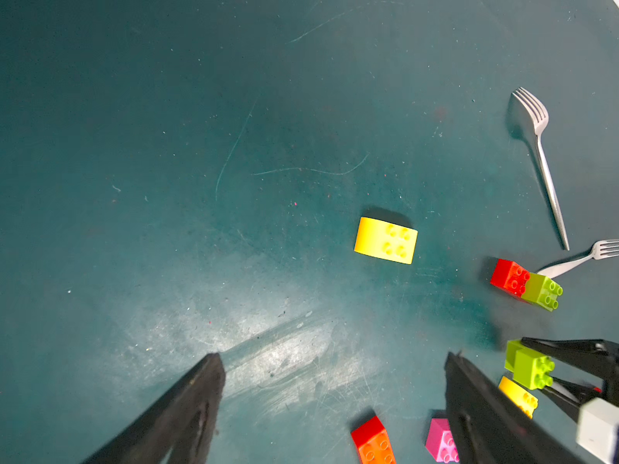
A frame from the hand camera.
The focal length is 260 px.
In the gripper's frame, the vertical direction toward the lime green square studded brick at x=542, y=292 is down.
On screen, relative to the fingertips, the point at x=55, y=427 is lower.
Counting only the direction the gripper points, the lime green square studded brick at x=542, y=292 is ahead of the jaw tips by 17 centimetres.
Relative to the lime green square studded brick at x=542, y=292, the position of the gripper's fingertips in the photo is lower.
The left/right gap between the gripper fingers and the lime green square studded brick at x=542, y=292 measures 24 centimetres to the right.
